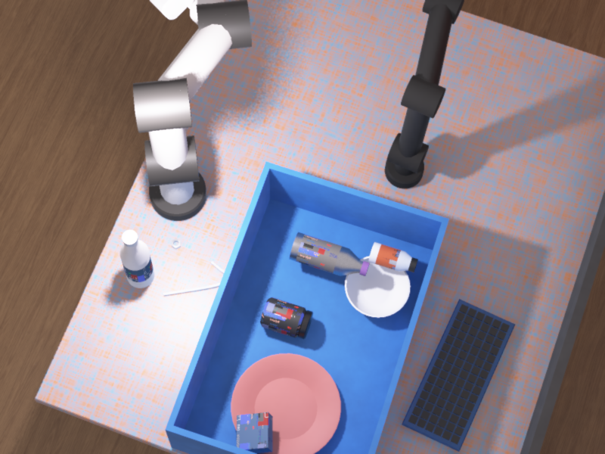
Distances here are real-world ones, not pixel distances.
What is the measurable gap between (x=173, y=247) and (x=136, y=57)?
3.789 feet

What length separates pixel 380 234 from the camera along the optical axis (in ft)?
9.664

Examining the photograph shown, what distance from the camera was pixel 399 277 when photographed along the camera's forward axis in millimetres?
2885

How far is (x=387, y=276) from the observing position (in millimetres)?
2901

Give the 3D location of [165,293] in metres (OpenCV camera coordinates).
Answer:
(-0.292, 0.142, 2.885)

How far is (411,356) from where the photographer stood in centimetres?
285.0

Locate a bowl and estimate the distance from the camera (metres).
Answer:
[377,290], 2.894 metres

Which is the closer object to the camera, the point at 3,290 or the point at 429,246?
the point at 429,246

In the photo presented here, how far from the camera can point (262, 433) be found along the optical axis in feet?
8.911

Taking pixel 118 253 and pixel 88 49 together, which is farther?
pixel 88 49

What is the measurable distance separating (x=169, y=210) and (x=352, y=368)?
1.717 feet

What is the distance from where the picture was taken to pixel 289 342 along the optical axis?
9.363 feet

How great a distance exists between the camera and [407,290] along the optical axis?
285.5 centimetres

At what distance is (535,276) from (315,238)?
489 millimetres

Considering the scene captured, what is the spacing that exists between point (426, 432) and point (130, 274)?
69.7 centimetres

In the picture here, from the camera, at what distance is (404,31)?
313.1 cm

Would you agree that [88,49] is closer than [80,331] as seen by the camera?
No

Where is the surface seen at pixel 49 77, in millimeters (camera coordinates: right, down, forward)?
(-732, -432, 3898)
